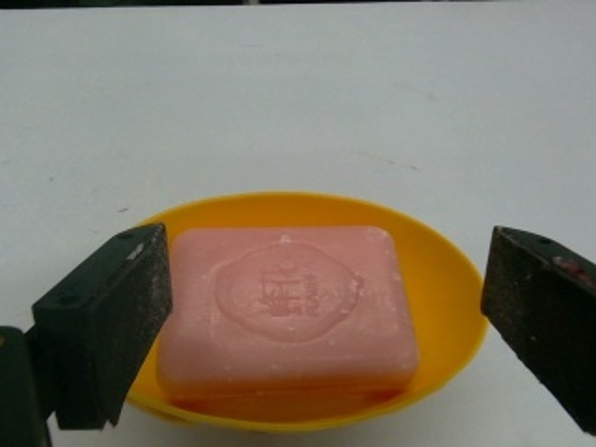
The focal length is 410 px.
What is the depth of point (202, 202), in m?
0.141
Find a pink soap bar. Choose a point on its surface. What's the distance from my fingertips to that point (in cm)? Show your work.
Where the fingertips would meet: pixel (321, 250), depth: about 11.4 cm
Pink soap bar: pixel (287, 325), depth: about 11.9 cm
Ahead = object depth - fingertip depth = 11.9 - 11.4 = 0.5 cm
Right of the fingertips: about -0.9 cm
Down from the fingertips: about 2.2 cm
Distance = sqrt(ahead^2 + right^2 + down^2) = sqrt(0.5^2 + (-0.9)^2 + 2.2^2) = 2.4 cm
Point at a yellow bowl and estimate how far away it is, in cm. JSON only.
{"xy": [442, 278], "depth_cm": 14.2}
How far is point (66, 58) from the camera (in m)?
0.265
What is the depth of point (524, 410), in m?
0.164
